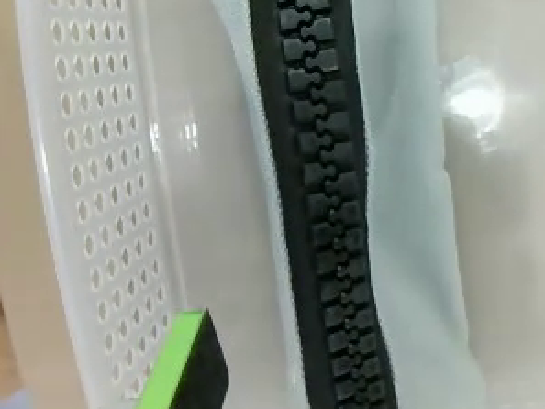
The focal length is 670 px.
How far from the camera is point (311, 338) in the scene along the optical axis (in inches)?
7.11

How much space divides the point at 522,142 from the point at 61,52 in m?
0.17

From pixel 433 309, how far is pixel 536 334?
0.05 metres

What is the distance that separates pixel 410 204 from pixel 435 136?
2.8cm

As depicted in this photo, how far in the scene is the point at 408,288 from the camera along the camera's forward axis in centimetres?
25.8

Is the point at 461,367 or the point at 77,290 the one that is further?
the point at 461,367

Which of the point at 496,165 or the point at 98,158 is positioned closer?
the point at 98,158

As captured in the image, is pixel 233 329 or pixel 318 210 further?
pixel 233 329

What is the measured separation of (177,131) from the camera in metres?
0.27

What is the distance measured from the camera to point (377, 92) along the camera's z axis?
0.778 feet

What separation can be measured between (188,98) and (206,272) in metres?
0.07

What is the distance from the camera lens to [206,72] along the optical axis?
259 mm

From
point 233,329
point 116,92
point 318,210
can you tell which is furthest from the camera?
point 233,329

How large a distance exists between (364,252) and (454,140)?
97 mm

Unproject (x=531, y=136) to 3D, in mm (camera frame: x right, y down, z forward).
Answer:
(102, -26, 248)

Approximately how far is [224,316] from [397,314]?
0.07 meters

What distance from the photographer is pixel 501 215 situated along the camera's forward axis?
25.7 cm

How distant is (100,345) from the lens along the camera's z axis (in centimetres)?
22.5

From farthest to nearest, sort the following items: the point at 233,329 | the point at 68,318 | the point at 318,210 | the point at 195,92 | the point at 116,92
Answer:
the point at 233,329 > the point at 195,92 > the point at 116,92 > the point at 68,318 > the point at 318,210

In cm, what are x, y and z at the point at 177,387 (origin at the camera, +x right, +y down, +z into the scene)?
(-1.8, 3.4, 12.1)

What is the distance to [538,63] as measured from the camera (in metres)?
0.24

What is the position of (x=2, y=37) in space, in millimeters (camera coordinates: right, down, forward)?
(-122, -71, 275)

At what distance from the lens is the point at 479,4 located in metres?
0.24
